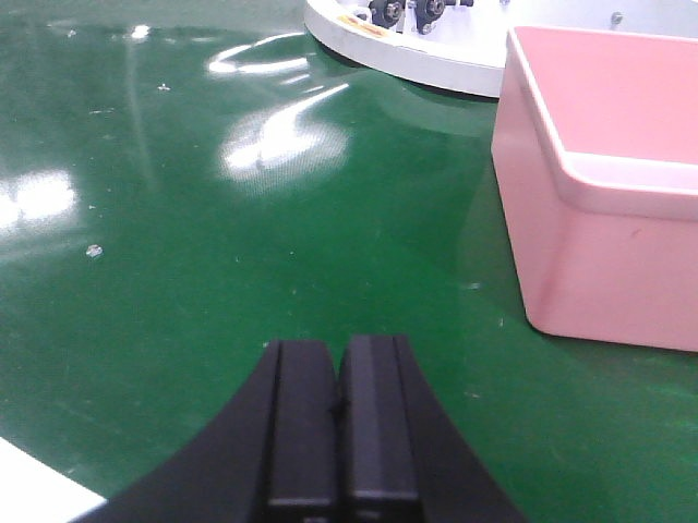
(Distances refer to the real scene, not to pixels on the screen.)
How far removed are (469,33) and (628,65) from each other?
701 millimetres

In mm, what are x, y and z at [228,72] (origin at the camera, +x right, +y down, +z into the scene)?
(-119, -185, 592)

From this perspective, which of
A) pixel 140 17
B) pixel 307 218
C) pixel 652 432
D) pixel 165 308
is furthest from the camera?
pixel 140 17

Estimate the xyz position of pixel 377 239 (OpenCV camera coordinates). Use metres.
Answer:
(0.028, -0.001, 0.369)

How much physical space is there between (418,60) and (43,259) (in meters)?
0.40

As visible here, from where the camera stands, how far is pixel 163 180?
1.347ft

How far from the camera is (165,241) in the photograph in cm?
35.4

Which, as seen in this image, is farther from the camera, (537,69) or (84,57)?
(84,57)

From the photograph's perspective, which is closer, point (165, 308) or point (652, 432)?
point (652, 432)

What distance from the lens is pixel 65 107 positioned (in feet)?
1.65

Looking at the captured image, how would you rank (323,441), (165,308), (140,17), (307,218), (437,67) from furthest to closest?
(140,17) > (437,67) > (307,218) > (165,308) > (323,441)

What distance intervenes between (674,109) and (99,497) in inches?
18.45

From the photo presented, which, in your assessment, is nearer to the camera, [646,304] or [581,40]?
[646,304]

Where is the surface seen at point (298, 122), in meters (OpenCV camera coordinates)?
(-0.036, -0.110, 0.502)

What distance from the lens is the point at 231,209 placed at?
386mm

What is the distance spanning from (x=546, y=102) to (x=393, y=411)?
410 mm

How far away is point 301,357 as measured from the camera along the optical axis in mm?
108

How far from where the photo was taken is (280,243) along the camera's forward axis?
36.0 centimetres

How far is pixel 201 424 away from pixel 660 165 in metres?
0.41

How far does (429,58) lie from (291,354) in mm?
504

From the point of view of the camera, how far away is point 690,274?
25.7 centimetres

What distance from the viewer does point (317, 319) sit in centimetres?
30.8

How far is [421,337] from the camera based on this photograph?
0.990 ft
